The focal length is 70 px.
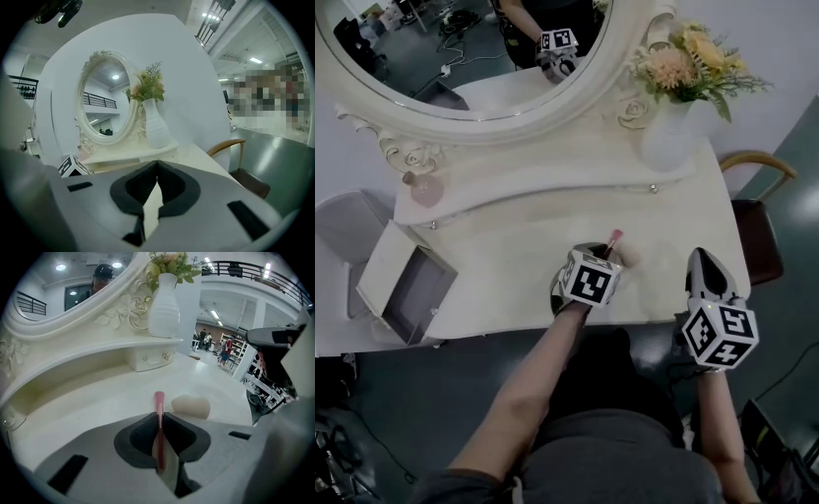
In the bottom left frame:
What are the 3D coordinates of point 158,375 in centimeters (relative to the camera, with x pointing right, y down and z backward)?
(0.0, -0.3, -20.1)

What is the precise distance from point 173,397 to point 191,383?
72 mm

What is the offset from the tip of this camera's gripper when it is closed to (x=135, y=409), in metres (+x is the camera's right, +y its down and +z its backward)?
(-0.045, 0.001, -0.004)

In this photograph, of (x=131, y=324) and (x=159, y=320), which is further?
(x=131, y=324)

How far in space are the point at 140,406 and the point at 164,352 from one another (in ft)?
0.53

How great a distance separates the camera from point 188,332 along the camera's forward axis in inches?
19.68

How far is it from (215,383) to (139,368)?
0.738ft

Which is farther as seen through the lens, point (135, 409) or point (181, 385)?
point (181, 385)

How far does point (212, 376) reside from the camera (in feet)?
0.74

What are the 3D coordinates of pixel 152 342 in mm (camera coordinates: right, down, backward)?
(-14, -80, -164)

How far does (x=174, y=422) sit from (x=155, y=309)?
0.25 m

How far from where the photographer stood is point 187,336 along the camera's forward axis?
0.52 m

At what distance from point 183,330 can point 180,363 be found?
321 mm

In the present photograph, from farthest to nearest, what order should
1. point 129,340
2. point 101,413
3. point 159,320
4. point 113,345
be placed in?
1. point 159,320
2. point 129,340
3. point 113,345
4. point 101,413

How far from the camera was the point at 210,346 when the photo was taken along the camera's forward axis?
411.8 centimetres

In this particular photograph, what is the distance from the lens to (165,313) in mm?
165

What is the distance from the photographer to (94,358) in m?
0.18

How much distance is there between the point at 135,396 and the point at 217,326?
5807 millimetres

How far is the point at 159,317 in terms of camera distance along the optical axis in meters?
0.17

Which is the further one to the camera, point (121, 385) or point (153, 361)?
point (153, 361)

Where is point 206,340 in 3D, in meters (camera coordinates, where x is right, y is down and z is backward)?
(3.027, -2.351, -4.015)

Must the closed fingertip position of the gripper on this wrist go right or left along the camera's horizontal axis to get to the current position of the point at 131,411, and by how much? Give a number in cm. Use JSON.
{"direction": "left", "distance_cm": 5.1}

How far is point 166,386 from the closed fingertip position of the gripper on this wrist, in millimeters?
67

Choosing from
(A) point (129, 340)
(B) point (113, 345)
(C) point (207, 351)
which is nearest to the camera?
(B) point (113, 345)

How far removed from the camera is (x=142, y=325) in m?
0.23

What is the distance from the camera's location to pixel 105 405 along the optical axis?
111mm
